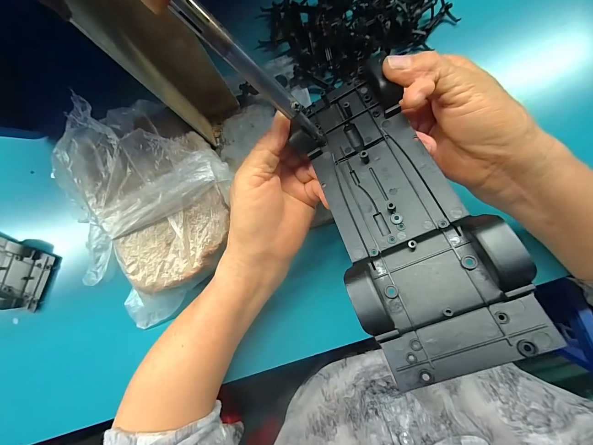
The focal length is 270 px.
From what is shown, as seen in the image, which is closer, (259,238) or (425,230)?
(425,230)

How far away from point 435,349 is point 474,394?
158 millimetres

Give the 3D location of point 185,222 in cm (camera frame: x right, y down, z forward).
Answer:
(-10.2, 0.0, 25.2)

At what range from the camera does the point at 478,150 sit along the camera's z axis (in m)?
0.180

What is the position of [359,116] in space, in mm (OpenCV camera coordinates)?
(45, -75, 193)

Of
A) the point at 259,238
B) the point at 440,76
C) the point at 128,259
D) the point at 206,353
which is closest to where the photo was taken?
the point at 440,76

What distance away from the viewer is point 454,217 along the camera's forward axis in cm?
15.0

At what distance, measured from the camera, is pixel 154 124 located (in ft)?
0.855

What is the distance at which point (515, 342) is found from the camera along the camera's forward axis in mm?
121

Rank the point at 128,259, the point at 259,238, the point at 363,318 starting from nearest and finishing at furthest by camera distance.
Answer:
the point at 363,318
the point at 259,238
the point at 128,259

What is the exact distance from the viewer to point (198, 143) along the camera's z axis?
264 mm

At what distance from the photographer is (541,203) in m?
0.197

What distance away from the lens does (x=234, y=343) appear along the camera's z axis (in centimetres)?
24.5

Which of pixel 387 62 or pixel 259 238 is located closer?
pixel 387 62

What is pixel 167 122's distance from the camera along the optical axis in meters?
0.263

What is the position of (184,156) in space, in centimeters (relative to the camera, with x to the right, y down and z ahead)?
(-10.5, -6.1, 25.5)

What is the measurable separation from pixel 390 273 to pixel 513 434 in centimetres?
17.1

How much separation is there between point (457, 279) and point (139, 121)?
0.290m

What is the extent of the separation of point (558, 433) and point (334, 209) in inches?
8.69

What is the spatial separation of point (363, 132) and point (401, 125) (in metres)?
0.025

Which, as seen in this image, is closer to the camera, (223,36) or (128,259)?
(223,36)

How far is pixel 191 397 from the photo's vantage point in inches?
9.21

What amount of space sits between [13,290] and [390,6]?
0.536m
